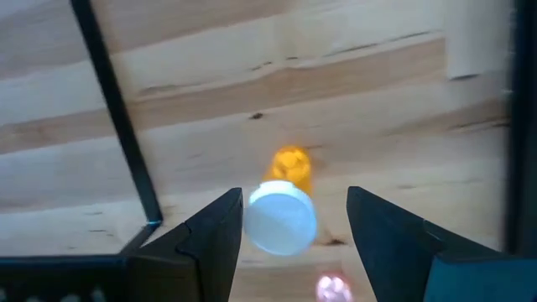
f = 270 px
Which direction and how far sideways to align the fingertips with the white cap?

Left: 1.3 cm.

